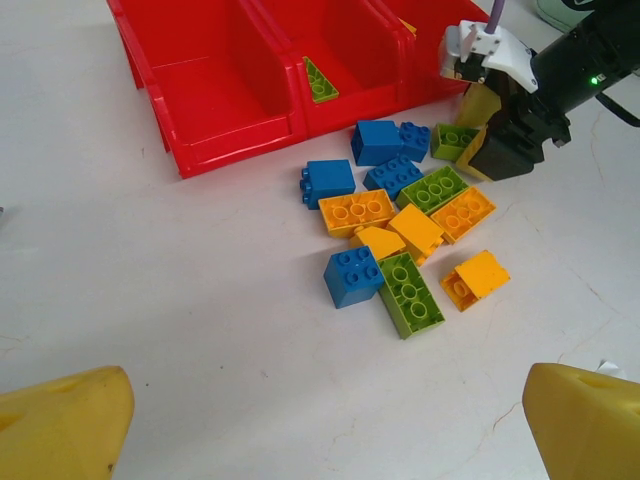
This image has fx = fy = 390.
In this gripper-camera view, which is closer to the fingertips: the yellow lego at (481,275) or the lime-green plastic brick at (412,307)? Answer: lime-green plastic brick
Quick question: if the gripper goes left, does it move away from the small blue plastic brick at (354,279)? Answer: yes
